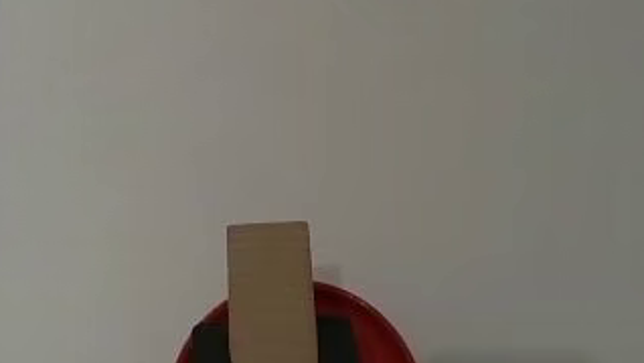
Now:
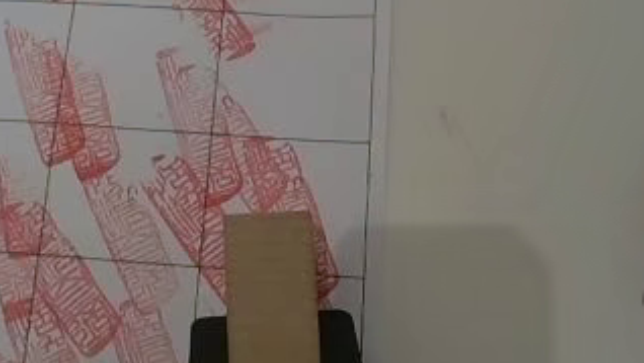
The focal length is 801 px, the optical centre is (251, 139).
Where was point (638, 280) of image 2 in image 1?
out of view
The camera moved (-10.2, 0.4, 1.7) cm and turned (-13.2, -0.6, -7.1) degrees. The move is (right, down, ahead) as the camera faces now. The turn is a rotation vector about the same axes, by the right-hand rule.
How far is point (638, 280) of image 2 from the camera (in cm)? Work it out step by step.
Match in image 1: out of view, so can't triangulate
Estimated depth ≈ 17.9 cm
